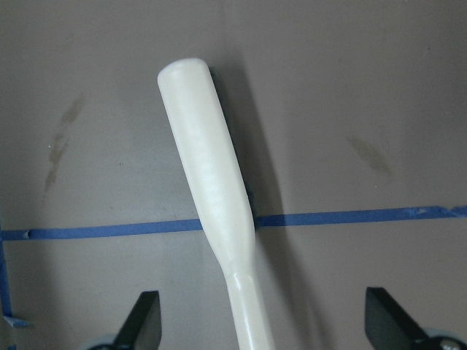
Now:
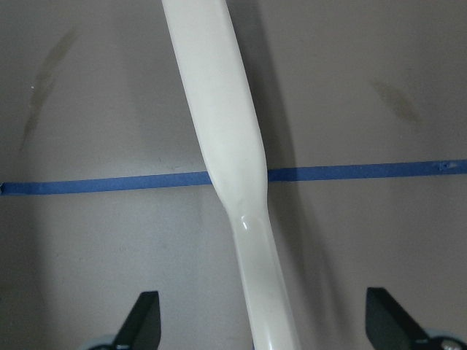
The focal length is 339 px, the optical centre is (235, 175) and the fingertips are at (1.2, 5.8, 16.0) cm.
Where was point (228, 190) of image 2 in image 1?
[221, 251]
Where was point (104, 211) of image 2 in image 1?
[118, 253]
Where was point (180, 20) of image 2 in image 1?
[174, 103]
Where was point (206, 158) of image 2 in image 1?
[202, 222]
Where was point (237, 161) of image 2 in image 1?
[228, 227]
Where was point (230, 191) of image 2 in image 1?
[223, 251]
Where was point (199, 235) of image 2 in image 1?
[201, 273]
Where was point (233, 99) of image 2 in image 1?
[223, 174]
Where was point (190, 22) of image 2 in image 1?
[183, 106]
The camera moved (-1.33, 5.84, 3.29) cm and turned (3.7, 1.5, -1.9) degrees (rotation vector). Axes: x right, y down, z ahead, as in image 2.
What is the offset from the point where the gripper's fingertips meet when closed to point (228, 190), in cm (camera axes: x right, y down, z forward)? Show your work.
Match in image 1: (221, 251)
Lens distortion: small
With the camera's turn undone = (221, 251) rotated by (-3.7, -1.5, 1.9) degrees = (209, 274)
Parallax in y = 274 - 190 = 84 px
Pixels from centre = 274 - 175 = 99 px
Depth = (focal length * move down - pixels from centre * move ahead) / parallax = (339 * 5.84 - 99 * 3.29) / 84 = (1979.76 - 325.71) / 84 = 1654.05 / 84 = 19.7 cm
Right of the camera = (x - centre x) * depth / focal length = (228 - 235) * 19.7 / 339 = -0.4 cm
Down from the camera = (y - centre y) * depth / focal length = (190 - 175) * 19.7 / 339 = 0.9 cm
From the fingertips = (right, down, depth) - fingertips = (-0.4, 0.9, 19.7) - (1.2, 5.8, 16.0) = (-1.6, -4.9, 3.7) cm
Between the fingers? no
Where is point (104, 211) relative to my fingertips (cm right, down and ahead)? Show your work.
Match in image 1: (118, 253)
Lens distortion: small
With the camera's turn undone = (118, 253) rotated by (-3.7, -1.5, 1.9) degrees = (103, 273)
Parallax in y = 273 - 211 = 62 px
Pixels from centre = 273 - 175 = 98 px
Depth = (focal length * move down - pixels from centre * move ahead) / parallax = (339 * 5.84 - 98 * 3.29) / 62 = (1979.76 - 322.42) / 62 = 1657.34 / 62 = 26.7 cm
Right of the camera = (x - centre x) * depth / focal length = (104 - 235) * 26.7 / 339 = -10.3 cm
Down from the camera = (y - centre y) * depth / focal length = (211 - 175) * 26.7 / 339 = 2.8 cm
From the fingertips = (right, down, depth) - fingertips = (-10.3, 2.8, 26.7) - (1.2, 5.8, 16.0) = (-11.5, -3.0, 10.7) cm
Between the fingers? no
